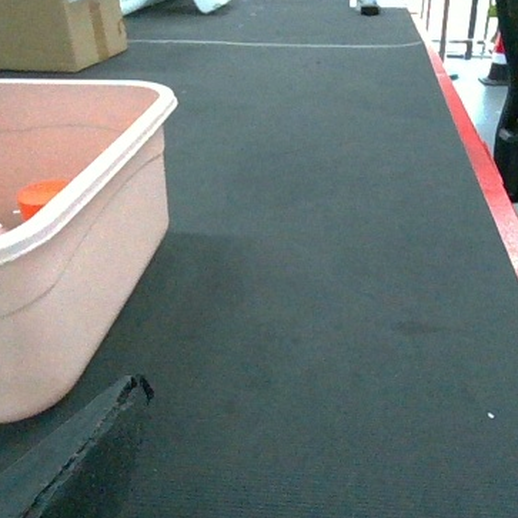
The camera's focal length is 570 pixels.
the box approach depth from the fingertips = 0.169 metres
